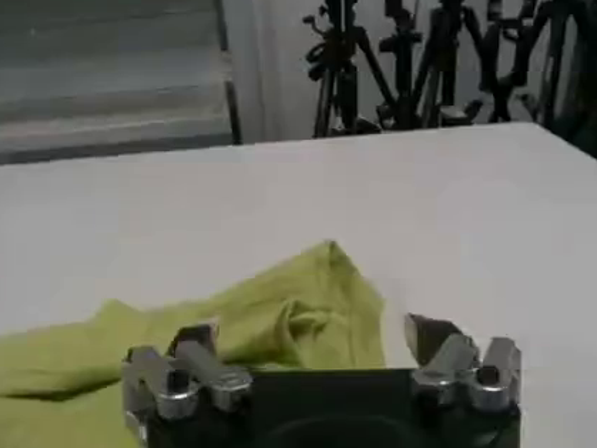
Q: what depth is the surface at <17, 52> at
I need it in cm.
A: Approximately 139.8 cm.
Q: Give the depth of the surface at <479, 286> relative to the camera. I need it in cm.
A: Approximately 32.8 cm.
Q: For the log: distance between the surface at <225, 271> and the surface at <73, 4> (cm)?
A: Approximately 130.5 cm.
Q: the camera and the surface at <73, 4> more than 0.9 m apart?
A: Yes.
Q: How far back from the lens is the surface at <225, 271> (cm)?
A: Approximately 37.8 cm.
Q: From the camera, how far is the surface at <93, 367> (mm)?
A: Approximately 271 mm.
